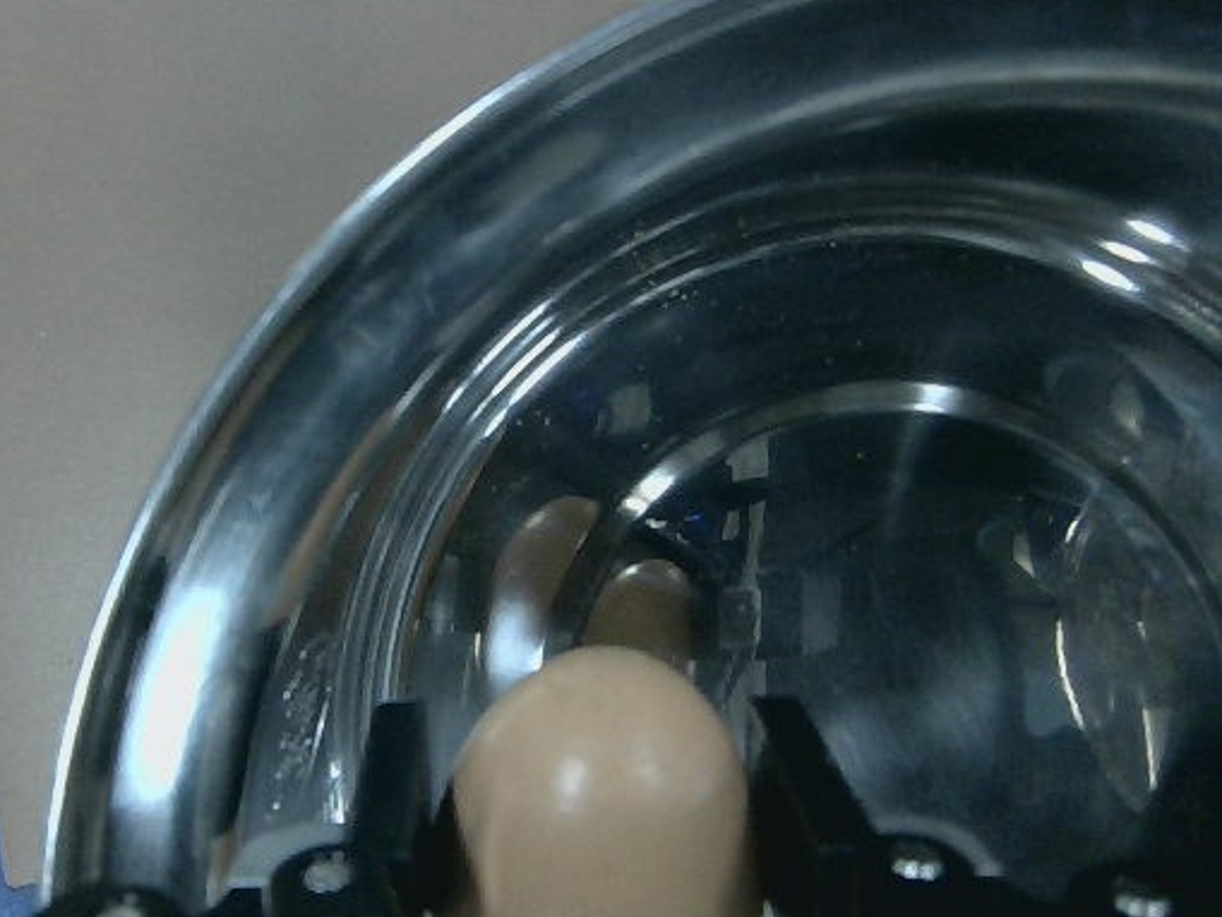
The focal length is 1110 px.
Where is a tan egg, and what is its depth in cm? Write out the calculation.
Position in the image: (601, 788)
Endpoints: (452, 795), (745, 795)
Size in the image = 745 - 452 = 293 px
Actual size: about 3.8 cm
Depth = focal length * actual size / size in the image = 1110 * 3.8 / 293 = 14.4 cm
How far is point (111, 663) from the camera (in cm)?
13.4
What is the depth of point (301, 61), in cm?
26.4
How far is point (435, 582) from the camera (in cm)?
19.0
